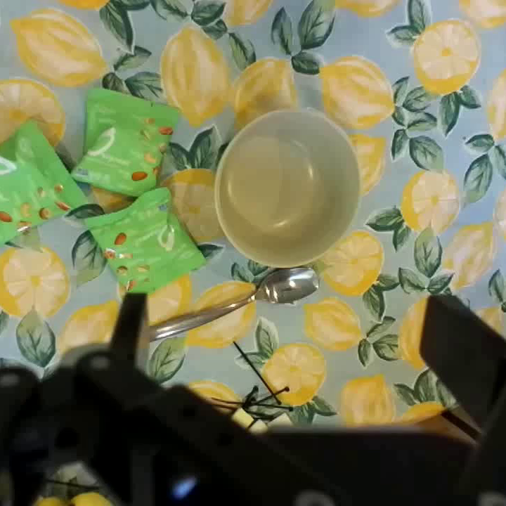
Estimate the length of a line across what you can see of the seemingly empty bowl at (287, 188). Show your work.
Real size ≈ 14.5 cm
Edges: (287, 109), (287, 267)
Size in the image = 267 - 109 = 158 px
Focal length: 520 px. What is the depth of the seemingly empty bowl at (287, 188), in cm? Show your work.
Distance = focal length * real size / size in the image = 520 * 14.5 / 158 = 47.7 cm
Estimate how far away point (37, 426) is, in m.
0.11
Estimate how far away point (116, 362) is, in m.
0.12
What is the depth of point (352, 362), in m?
0.60
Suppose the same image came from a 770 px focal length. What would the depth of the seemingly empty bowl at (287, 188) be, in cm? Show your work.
Distance = focal length * real size / size in the image = 770 * 14.5 / 158 = 70.7 cm
